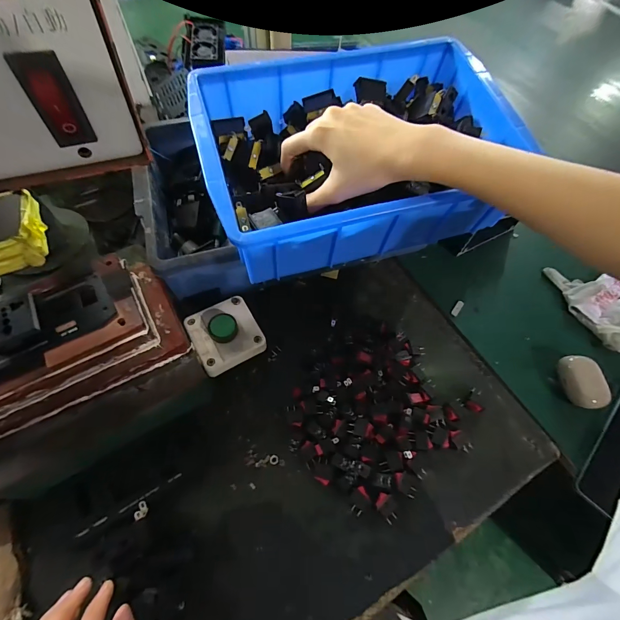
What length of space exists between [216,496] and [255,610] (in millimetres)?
96

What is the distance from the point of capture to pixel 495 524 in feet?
3.042

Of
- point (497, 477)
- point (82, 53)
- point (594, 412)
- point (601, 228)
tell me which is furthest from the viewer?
point (594, 412)

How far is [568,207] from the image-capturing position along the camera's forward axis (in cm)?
22.4

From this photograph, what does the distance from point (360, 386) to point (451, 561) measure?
898 mm

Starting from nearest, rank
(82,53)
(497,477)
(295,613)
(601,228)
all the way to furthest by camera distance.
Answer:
(82,53)
(601,228)
(295,613)
(497,477)

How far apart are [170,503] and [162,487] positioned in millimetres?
17

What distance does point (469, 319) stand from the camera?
1.373 ft

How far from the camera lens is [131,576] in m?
0.273

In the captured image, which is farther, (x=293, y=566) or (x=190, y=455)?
(x=190, y=455)

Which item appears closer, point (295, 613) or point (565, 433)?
point (295, 613)

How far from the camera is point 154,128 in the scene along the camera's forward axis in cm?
43.0

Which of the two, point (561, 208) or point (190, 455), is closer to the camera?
point (561, 208)

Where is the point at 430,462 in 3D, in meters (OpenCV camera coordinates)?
(0.124, 0.157, 0.331)

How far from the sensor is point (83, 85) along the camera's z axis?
11.5 cm

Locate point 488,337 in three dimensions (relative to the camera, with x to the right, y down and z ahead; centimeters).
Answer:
(22.7, 3.5, 41.0)

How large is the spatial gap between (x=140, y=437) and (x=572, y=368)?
1.557 ft

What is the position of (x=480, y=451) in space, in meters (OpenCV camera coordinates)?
(0.178, 0.148, 0.338)

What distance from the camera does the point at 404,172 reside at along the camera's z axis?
0.250 meters

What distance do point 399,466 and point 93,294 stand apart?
331mm

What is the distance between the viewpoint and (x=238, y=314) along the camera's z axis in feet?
1.149

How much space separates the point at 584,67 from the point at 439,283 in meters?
1.148

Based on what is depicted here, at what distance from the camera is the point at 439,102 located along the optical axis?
13.23 inches
